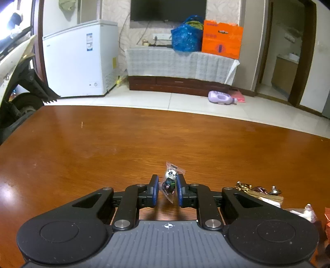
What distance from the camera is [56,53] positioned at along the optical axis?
1.29 m

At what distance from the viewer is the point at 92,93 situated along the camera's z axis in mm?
1649

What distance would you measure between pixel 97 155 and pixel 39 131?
0.723 feet

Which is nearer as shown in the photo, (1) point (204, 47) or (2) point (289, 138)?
(2) point (289, 138)

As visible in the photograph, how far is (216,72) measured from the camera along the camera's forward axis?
158.6 centimetres

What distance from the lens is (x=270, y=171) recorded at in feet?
0.80

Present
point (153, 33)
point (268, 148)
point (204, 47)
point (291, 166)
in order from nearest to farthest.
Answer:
point (291, 166) < point (268, 148) < point (204, 47) < point (153, 33)

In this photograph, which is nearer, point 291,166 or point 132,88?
point 291,166

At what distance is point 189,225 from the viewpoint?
0.06 meters

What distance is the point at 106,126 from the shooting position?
328 millimetres

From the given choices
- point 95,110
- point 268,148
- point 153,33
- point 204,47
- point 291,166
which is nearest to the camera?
point 291,166

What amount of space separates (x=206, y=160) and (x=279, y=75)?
3854 mm

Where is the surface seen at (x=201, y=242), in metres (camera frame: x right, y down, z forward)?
(0.013, 0.040, 0.052)

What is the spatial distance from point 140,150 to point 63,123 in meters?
0.24

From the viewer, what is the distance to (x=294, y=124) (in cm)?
153.4

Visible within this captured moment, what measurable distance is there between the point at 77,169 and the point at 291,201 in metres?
0.36

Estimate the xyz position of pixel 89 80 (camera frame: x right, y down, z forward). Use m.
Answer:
(-0.936, -0.730, 1.545)

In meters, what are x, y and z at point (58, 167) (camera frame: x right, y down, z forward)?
(-0.192, 0.043, 0.219)

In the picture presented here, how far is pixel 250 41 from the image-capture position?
1.61 m

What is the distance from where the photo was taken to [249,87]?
2.03 meters

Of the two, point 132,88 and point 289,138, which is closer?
point 289,138

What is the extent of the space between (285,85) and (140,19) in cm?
309.5

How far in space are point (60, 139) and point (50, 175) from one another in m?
0.11
